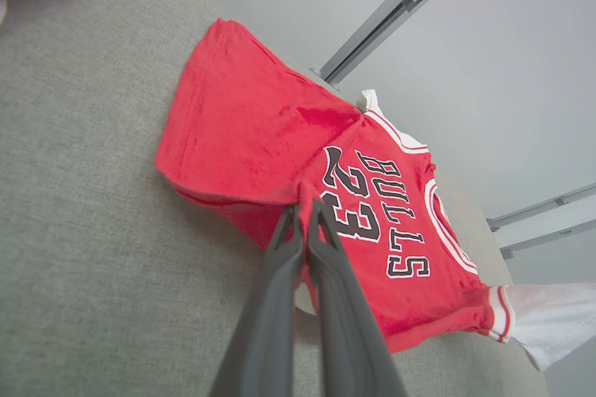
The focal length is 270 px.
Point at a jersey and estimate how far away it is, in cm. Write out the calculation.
Location: (270, 146)
Edge pixels: (183, 73), (516, 321)
Size in pixels = sqrt((516 - 183)**2 + (321 - 73)**2) = 415 px
Real size ~ 37.1 cm
Depth = focal length * real size / size in pixels = 270 * 37.1 / 415 = 24.1 cm
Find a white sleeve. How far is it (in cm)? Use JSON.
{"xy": [564, 312], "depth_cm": 24.6}
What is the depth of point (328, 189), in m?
0.257
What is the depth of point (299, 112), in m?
0.279
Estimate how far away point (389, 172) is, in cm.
34.9
